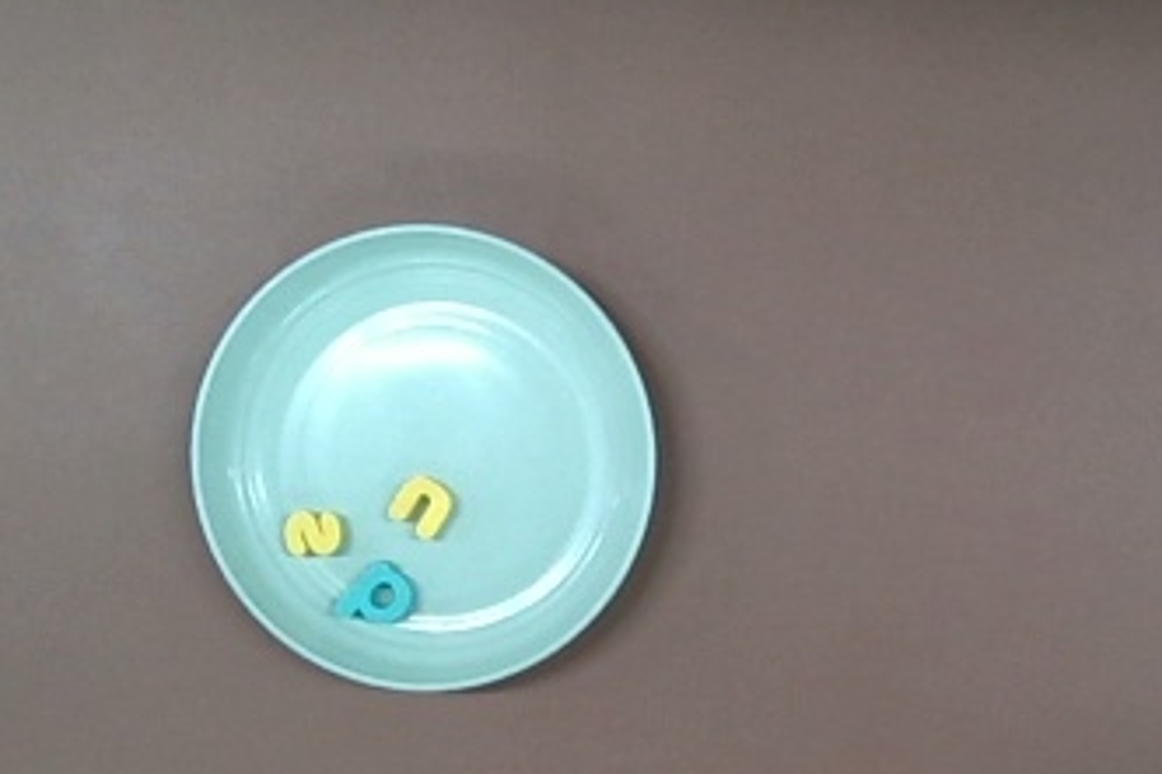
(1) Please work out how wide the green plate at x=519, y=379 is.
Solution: I'd say 199 mm.
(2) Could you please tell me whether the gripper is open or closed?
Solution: I can't tell, because the gripper isn't visible in this photo.
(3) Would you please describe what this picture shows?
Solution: A round, pale green plate sits on a plain brownish surface, holding two yellow pieces and one blue piece that look like toy letters or numbers.
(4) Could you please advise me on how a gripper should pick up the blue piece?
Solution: Pinch it gently by its outer sides.
